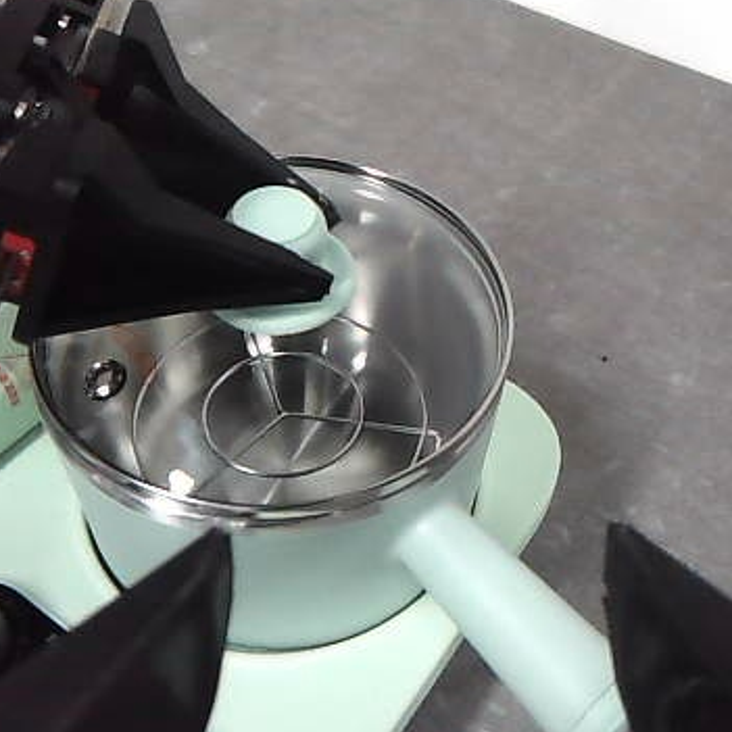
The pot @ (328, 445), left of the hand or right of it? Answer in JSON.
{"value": "left"}
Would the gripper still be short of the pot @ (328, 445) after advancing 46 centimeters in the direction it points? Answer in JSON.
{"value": false}
